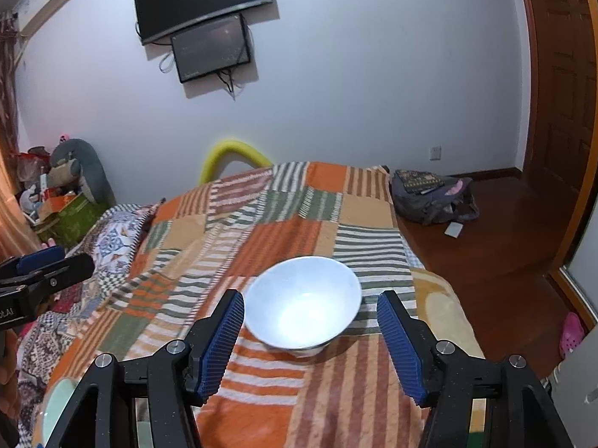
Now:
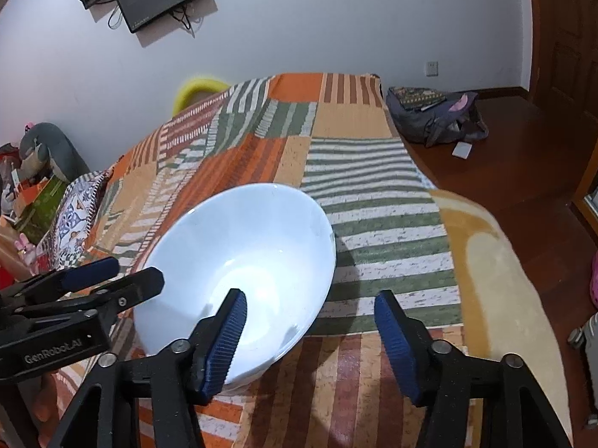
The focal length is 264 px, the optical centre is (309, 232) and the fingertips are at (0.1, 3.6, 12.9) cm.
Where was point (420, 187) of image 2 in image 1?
[406, 265]
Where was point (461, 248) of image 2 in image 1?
[423, 298]
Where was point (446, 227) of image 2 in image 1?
[415, 288]
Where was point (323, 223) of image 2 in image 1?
[354, 284]
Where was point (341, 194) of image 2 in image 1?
[358, 266]
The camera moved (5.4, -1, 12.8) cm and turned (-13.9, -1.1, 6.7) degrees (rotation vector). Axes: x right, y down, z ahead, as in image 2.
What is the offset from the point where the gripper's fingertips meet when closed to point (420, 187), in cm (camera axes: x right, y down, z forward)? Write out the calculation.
Match in image 1: (406, 265)
Lens distortion: small
With the camera's turn undone = (406, 265) rotated by (13.9, 1.1, -6.7) degrees = (412, 189)
Shift in x = 412 − 420 = -8 px, too small to triangulate
Estimated depth ≈ 24.0 cm
Right of the camera ≈ 11.0 cm
Down from the camera ≈ -4.4 cm
Offset = (right, down, depth) − fingertips = (11.0, -4.4, 24.0) − (0.1, 3.6, 12.9) = (10.9, -8.0, 11.1) cm
Is that point where the fingertips would close? no
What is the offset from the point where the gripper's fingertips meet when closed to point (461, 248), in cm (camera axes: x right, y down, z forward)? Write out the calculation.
Match in image 1: (423, 298)
Lens distortion: too large to triangulate
Estimated depth ≈ 18.9 cm
Right of the camera ≈ 12.4 cm
Down from the camera ≈ 1.3 cm
Offset = (right, down, depth) − fingertips = (12.4, 1.3, 18.9) − (0.1, 3.6, 12.9) = (12.3, -2.3, 6.0) cm
Is that point where the fingertips would close? no
